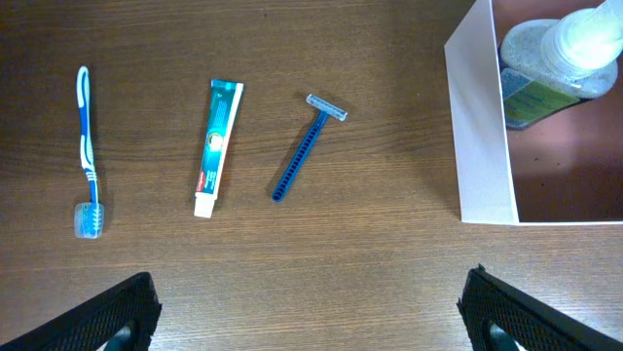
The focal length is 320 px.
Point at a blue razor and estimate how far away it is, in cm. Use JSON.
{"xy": [327, 108], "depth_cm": 32.4}
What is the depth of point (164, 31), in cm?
35.8
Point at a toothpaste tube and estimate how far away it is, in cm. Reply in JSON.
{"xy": [228, 91], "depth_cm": 33.7}
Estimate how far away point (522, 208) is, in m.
0.313
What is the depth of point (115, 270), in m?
0.324
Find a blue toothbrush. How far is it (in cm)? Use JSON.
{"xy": [90, 210], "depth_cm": 32.1}
